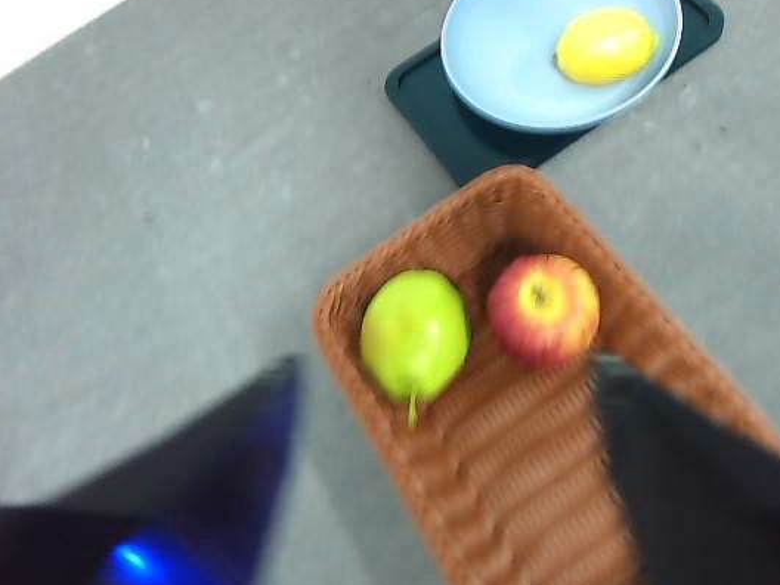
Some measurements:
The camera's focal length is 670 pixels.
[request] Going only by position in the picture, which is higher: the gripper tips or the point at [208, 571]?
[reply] the gripper tips
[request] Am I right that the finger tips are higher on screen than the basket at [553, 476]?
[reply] yes
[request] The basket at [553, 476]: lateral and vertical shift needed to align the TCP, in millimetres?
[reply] 71 millimeters right, 232 millimeters down
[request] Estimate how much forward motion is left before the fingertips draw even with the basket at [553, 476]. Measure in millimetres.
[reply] 248 millimeters
